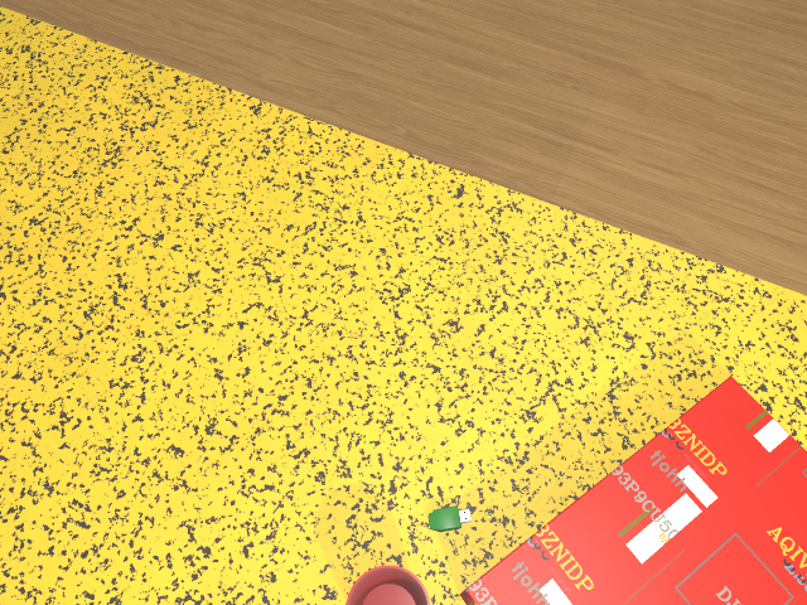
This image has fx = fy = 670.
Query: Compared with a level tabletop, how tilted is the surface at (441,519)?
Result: 3 degrees.
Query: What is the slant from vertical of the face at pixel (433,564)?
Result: 90 degrees.
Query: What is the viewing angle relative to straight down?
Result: 28 degrees.
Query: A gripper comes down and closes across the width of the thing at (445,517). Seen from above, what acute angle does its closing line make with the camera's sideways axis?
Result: 80 degrees.
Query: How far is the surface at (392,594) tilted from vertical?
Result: 90 degrees.
